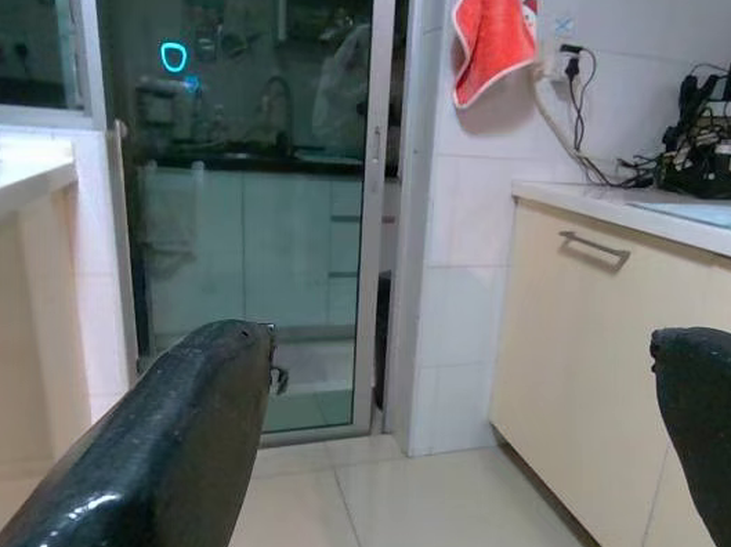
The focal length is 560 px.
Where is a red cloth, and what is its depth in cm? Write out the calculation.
Location: (498, 42)
Edge pixels: (458, 34), (532, 34)
Size in pixels = 532 − 458 = 74 px
Actual size ≈ 15.2 cm
Distance from the camera = focal length × actual size / size in pixels = 560 × 15.2 / 74 = 115.0 cm
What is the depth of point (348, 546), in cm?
111.6
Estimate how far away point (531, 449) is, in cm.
127.7
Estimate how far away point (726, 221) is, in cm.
86.0
